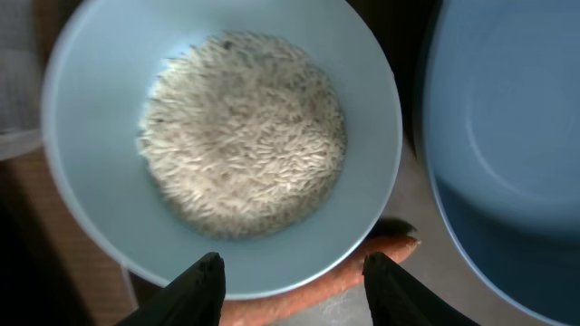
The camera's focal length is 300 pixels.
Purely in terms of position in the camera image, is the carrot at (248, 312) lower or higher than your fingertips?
The carrot at (248, 312) is lower in the camera image.
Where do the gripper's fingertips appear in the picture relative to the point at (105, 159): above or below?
The gripper's fingertips appear below the point at (105, 159) in the picture.
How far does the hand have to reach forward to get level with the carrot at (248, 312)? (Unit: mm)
Still 26 millimeters.
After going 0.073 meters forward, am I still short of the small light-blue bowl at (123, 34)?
No.
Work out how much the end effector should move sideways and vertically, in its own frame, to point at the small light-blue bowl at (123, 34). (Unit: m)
It's 0.058 meters left and 0.068 meters up in the gripper's frame.
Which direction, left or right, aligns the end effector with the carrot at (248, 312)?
Looks like left.
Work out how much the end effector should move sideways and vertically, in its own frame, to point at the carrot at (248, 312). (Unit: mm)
The in-plane displacement from the gripper axis to the carrot at (248, 312) amounts to 20 millimeters left and 56 millimeters down.
